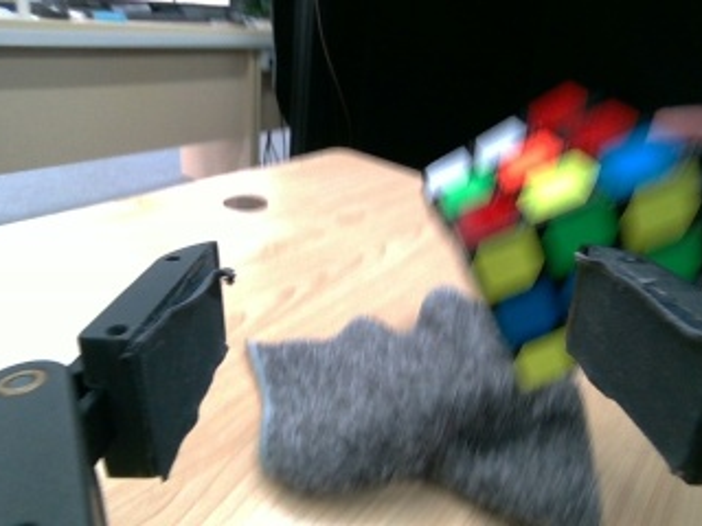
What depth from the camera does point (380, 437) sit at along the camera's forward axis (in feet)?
0.696

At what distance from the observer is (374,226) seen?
0.493 m

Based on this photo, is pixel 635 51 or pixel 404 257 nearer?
pixel 404 257

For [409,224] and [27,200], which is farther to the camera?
[27,200]

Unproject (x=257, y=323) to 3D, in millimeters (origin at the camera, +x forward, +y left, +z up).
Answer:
(332, 65, -42)

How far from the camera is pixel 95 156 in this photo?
4.980 feet

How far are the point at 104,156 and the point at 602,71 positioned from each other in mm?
1449

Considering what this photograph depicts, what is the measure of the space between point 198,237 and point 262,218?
0.073 meters

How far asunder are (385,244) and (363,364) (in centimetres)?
20.1

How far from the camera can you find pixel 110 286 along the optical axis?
0.356 meters

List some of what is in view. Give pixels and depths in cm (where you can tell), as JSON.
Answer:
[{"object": "grey fuzzy cloth", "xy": [411, 417], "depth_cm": 21.5}, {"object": "blurred cube", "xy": [562, 207]}]

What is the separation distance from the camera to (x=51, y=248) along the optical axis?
1.294 feet

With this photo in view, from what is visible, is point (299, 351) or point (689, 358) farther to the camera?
point (299, 351)

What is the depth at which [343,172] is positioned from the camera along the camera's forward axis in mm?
638

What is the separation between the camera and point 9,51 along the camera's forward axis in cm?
125.4

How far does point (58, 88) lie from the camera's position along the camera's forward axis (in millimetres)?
1369

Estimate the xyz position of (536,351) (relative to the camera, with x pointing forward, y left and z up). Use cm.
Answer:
(15.6, -6.1, -2.9)

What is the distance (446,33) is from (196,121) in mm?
954
